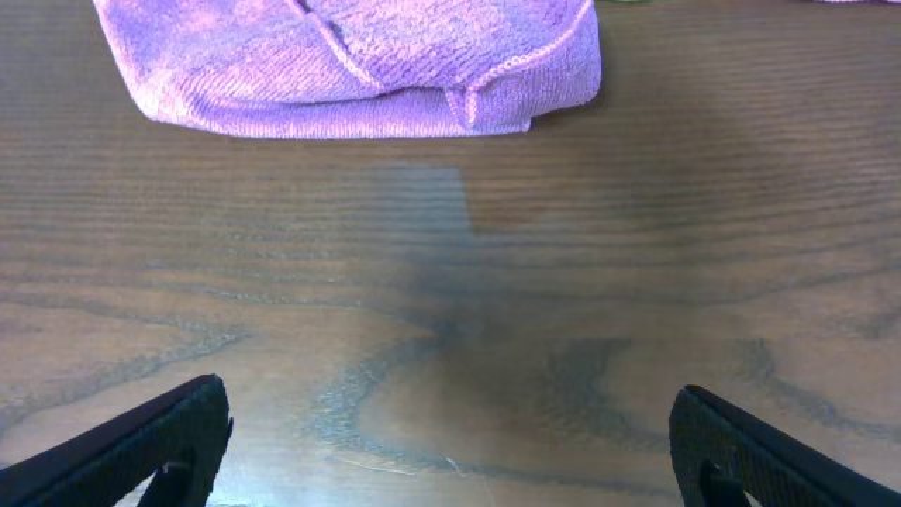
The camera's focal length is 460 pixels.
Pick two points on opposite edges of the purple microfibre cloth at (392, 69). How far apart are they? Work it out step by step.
Real span ≈ 21.7 cm
Edges: (120, 69), (600, 69)
Span in the image = 600 - 120 = 480 px
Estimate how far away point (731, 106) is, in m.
0.218
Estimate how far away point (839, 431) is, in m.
0.175
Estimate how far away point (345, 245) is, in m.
0.198
